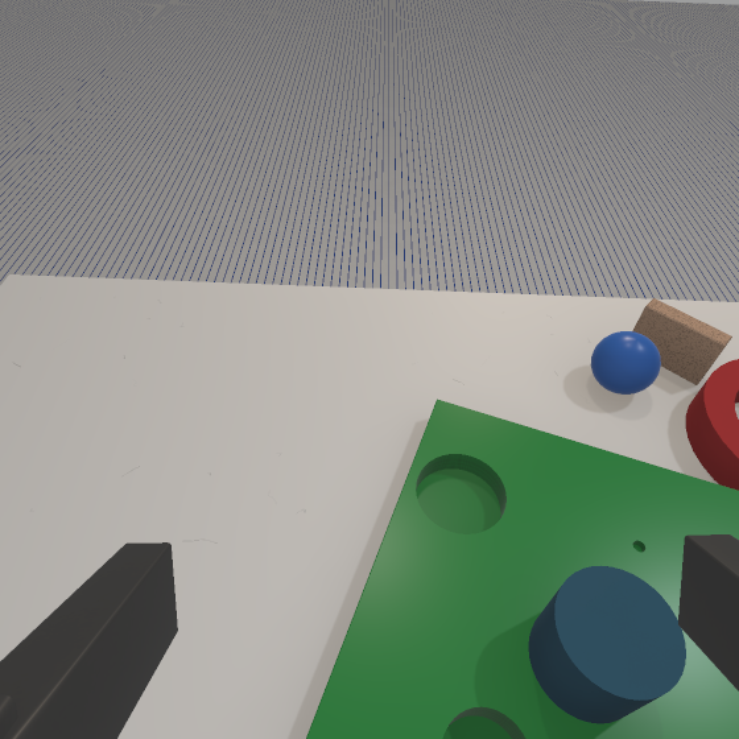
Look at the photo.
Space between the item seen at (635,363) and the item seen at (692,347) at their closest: 1.8 centimetres
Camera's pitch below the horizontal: 47 degrees
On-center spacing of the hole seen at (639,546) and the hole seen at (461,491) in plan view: 8.7 centimetres
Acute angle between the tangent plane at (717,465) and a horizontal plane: 90 degrees
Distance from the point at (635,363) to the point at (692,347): 5.4 centimetres
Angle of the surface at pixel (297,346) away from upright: 90 degrees
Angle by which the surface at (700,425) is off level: 90 degrees
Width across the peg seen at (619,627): 4.6 centimetres
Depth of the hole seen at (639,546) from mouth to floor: 0.4 centimetres
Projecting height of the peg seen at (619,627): 3.9 centimetres
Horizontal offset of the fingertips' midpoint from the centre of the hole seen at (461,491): 10.8 centimetres
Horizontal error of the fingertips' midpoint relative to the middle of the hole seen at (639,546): 14.2 centimetres
